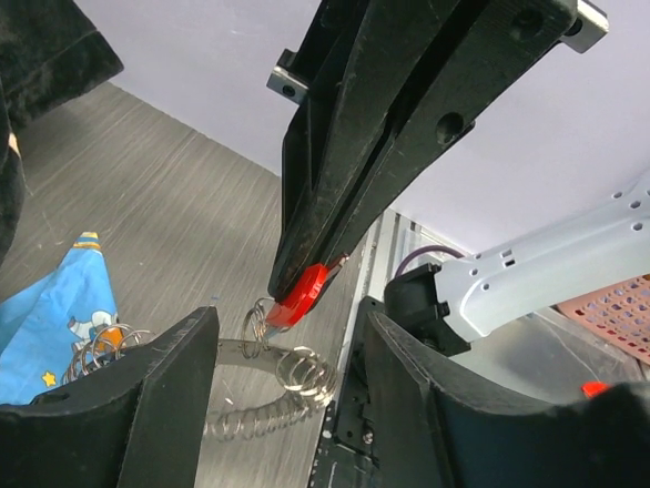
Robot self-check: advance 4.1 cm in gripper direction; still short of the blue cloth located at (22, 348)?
yes
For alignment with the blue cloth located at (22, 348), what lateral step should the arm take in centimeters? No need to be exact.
21 cm left
